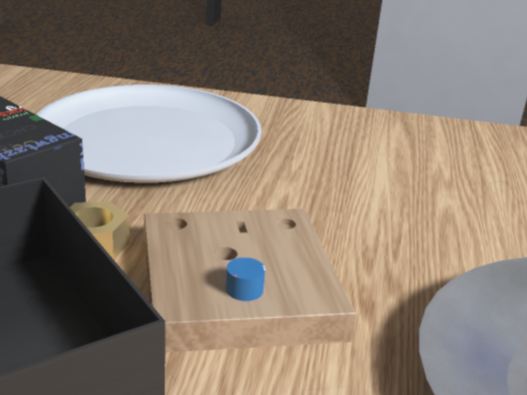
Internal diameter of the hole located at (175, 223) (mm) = 14
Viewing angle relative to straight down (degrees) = 62
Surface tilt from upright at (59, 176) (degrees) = 0
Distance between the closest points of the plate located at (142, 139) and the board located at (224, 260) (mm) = 58
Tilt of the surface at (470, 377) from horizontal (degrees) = 24
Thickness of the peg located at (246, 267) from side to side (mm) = 20
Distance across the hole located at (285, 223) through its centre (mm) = 13
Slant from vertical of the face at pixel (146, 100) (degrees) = 70
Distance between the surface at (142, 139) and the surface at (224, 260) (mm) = 210
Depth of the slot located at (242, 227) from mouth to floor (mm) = 5
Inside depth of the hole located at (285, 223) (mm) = 4
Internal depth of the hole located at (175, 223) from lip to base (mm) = 6
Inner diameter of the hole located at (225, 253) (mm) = 14
